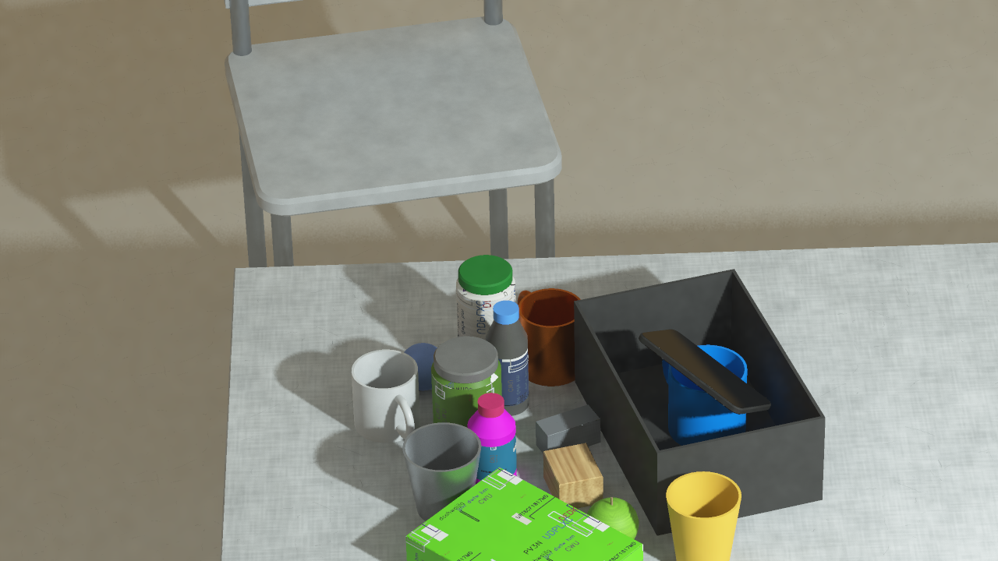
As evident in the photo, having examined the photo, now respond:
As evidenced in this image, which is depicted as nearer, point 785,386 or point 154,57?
point 785,386

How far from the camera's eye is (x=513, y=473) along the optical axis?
173.72 inches

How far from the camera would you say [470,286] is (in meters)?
4.526

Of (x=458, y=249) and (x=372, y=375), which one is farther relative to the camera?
(x=458, y=249)

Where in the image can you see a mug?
(549, 335)

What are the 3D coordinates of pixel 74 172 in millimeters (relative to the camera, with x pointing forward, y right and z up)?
(6264, -693, 176)

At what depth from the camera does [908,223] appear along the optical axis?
6100 mm

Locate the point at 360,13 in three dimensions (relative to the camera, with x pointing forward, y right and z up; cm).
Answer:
(663.6, -23.9, 46.2)

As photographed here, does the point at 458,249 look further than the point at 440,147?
Yes

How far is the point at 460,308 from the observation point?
455.8cm

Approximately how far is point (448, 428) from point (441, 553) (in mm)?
190

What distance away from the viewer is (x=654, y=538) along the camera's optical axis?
14.234 ft

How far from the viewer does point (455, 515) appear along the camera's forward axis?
4.289 m

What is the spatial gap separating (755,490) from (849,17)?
2369mm

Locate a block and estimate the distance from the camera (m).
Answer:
(573,475), 4.368 m

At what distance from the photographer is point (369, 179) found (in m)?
5.423

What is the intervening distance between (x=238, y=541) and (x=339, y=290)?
486mm

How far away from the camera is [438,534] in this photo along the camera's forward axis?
4.263 metres

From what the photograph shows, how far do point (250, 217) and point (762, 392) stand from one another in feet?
5.018
